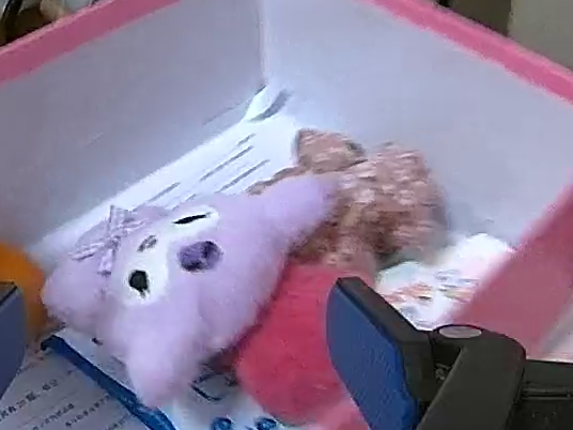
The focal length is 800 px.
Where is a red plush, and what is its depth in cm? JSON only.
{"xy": [283, 369], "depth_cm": 26.1}
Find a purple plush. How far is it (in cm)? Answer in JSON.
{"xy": [171, 287], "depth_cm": 26.4}
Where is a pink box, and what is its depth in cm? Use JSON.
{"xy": [82, 108], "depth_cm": 36.1}
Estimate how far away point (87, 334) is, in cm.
30.9
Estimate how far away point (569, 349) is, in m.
0.303
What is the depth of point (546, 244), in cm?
23.6
